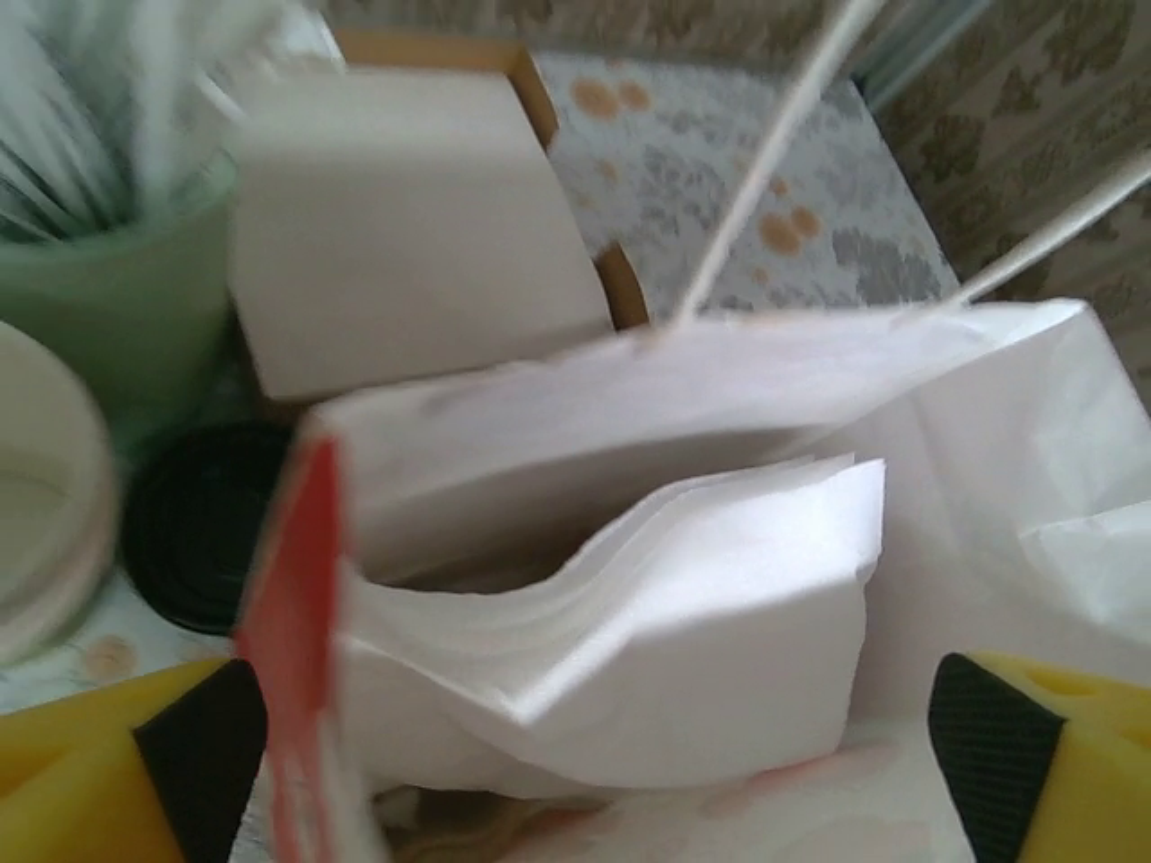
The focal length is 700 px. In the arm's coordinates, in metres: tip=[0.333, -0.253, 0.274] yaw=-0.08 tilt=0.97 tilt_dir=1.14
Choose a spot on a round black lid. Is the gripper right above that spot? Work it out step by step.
Round black lid: at (195, 522)
Spot straight below the gripper: (334, 737)
Gap right in the picture ≈ -0.069 m
Gap up in the picture ≈ 0.085 m
Picture right, in the arm's axes = (cos(yaw), sin(yaw)) = (cos(-0.08), sin(-0.08)) = (0.997, -0.080)
Picture up, in the arm's axes = (-sin(yaw), cos(yaw)) = (0.080, 0.997)
Move = gap right × picture right + gap up × picture up = -0.069 × (0.997, -0.080) + 0.085 × (0.080, 0.997) = (-0.062, 0.090) m
Goal = tip + move = (0.333, -0.253) + (-0.062, 0.090) = (0.271, -0.163) m
Length of the move = √((-0.062)² + 0.090²) = 0.109 m
Lined up (within 0.02 m)? 0.109 ≥ 0.02, so no
